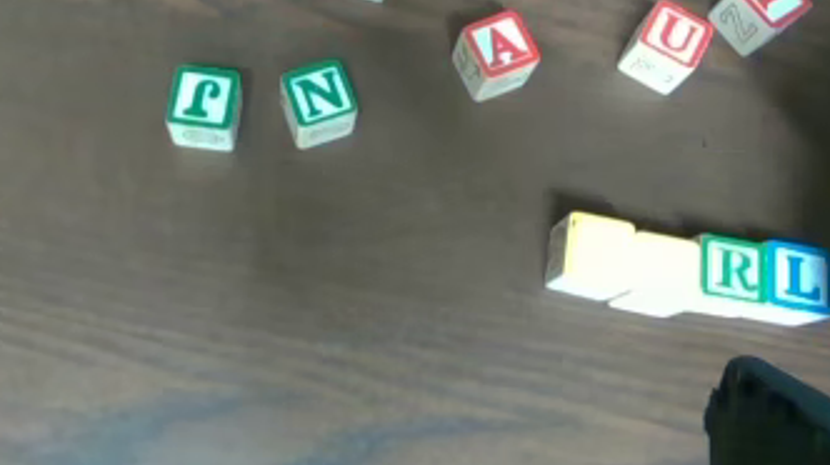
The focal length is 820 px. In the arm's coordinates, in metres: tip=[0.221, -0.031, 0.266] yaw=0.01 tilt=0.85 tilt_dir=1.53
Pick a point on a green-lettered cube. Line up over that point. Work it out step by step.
Green-lettered cube: pixel (203, 106)
Where the gripper would land: (281, 442)
Gap right in the image: about -0.041 m
Gap up in the image: about 0.142 m
Image right, in the arm's axes = (cos(yaw), sin(yaw)) = (cos(0.01), sin(0.01)) = (1.000, 0.010)
Image up, in the arm's axes = (-sin(yaw), cos(yaw)) = (-0.010, 1.000)
Move = gap right * image right + gap up * image up = -0.041 * (1.000, 0.010) + 0.142 * (-0.010, 1.000) = (-0.042, 0.142) m
Target = tip + move = (0.221, -0.031) + (-0.042, 0.142) = (0.179, 0.111) m
Length of the move = sqrt((-0.042)^2 + 0.142^2) = 0.148 m
Lined up before moving (within 0.02 m)? 0.148 >= 0.02, so no
